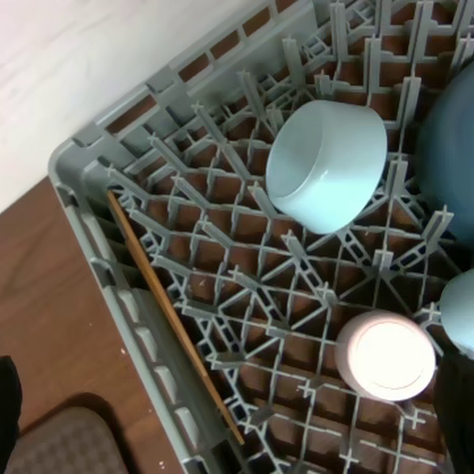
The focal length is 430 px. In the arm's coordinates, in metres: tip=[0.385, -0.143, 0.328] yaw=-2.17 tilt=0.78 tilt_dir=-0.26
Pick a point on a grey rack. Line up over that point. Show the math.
Grey rack: pixel (371, 53)
Where the gripper would land: (331, 373)
Gap right in the image: about 0.062 m
Gap up in the image: about 0.278 m
Image right, in the arm's axes = (cos(yaw), sin(yaw)) = (cos(-2.17), sin(-2.17)) = (-0.564, -0.826)
Image up, in the arm's axes = (-sin(yaw), cos(yaw)) = (0.826, -0.564)
Move = gap right * image right + gap up * image up = 0.062 * (-0.564, -0.826) + 0.278 * (0.826, -0.564) = (0.195, -0.208) m
Target = tip + move = (0.385, -0.143) + (0.195, -0.208) = (0.580, -0.351) m
Distance to move = sqrt(0.195^2 + (-0.208)^2) = 0.285 m
Lined up to begin with (within 0.02 m)? 0.285 >= 0.02, so no
